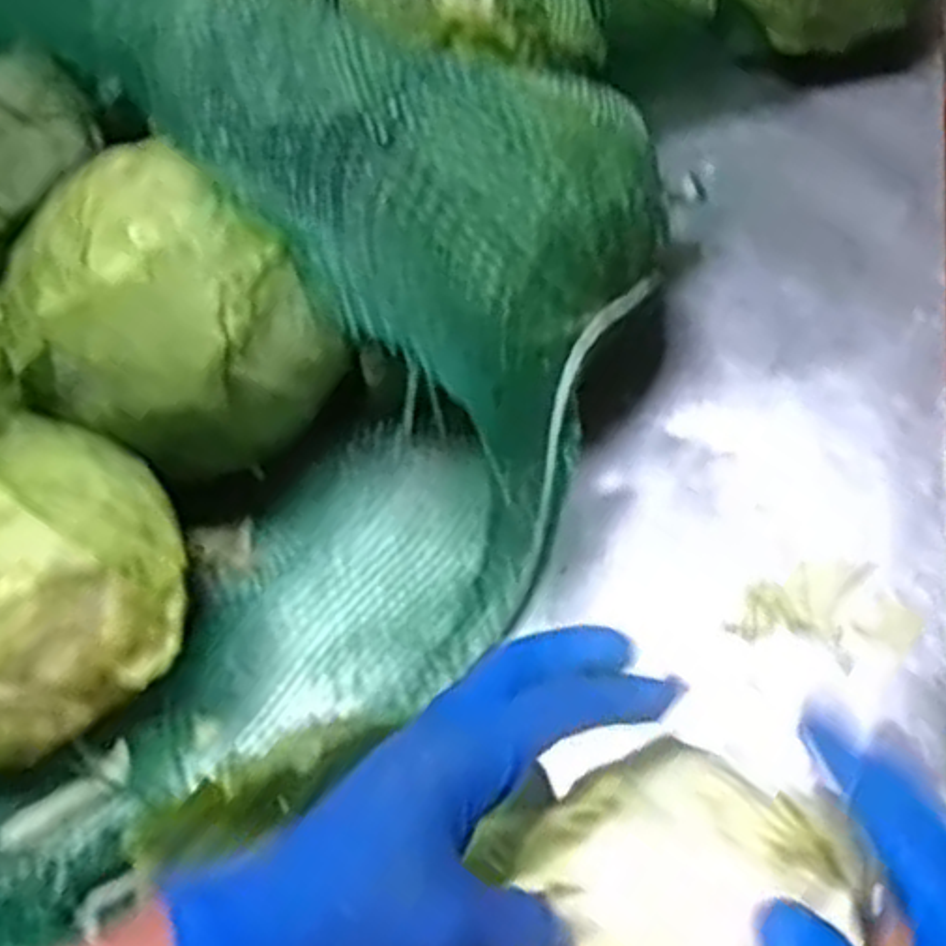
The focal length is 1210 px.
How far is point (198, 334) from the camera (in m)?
0.50
